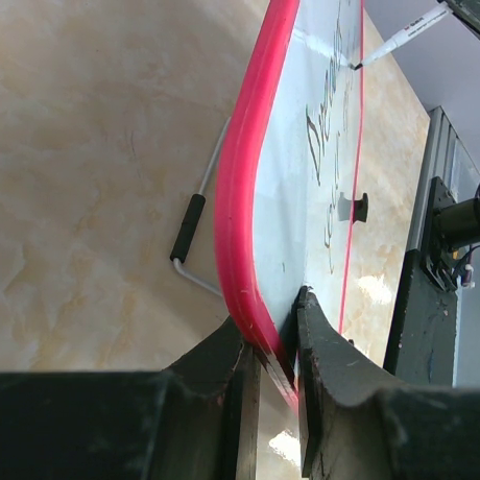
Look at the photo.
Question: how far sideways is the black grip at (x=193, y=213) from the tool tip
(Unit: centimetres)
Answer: I'd say 5.8 cm to the left.

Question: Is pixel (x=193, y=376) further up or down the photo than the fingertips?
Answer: In the photo, pixel (x=193, y=376) appears further down.

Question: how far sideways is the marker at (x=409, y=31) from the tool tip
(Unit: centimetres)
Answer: I'd say 10.3 cm to the right.

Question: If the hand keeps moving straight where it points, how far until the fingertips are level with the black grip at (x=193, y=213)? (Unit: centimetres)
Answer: It's 11.9 cm.

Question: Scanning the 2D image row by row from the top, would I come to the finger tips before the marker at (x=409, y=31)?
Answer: No.

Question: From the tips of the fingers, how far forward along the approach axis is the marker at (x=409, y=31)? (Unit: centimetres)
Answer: Estimated 25.8 cm.

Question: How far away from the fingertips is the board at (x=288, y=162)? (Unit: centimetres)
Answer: 5.9 cm away.

